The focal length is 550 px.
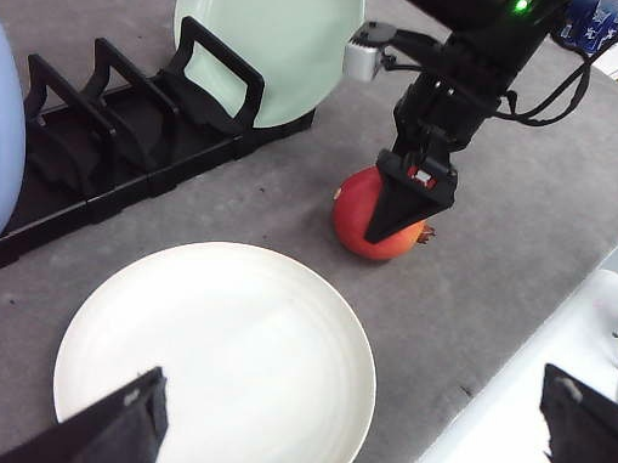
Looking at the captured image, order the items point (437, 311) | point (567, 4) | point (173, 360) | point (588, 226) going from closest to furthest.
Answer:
point (567, 4) → point (173, 360) → point (437, 311) → point (588, 226)

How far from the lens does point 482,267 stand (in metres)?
0.513

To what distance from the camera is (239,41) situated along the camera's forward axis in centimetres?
55.8

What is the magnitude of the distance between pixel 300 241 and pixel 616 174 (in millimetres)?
440

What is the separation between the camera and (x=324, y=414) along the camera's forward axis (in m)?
0.380

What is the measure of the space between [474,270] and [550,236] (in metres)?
0.118

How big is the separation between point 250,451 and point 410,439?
0.115m

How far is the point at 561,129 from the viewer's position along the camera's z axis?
2.319ft

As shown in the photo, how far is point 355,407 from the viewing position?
1.244 feet

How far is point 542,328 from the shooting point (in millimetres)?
481

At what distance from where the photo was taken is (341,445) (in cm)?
36.1

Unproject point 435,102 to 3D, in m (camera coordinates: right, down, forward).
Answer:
(0.090, -0.092, 0.390)

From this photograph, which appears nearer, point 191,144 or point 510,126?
point 191,144

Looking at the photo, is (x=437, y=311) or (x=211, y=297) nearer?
(x=211, y=297)

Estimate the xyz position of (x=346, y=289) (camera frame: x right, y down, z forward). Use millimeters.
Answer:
(32, 49, 463)

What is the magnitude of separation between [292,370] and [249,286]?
7.6 centimetres

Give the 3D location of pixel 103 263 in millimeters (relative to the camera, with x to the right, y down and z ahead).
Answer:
(-153, 24, 430)

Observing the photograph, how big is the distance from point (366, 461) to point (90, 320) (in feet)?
0.680

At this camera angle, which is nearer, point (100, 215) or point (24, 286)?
point (24, 286)

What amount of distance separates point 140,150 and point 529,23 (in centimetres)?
31.3

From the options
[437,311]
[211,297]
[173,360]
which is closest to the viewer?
[173,360]

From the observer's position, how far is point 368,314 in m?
0.452

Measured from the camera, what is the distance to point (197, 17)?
56.4cm
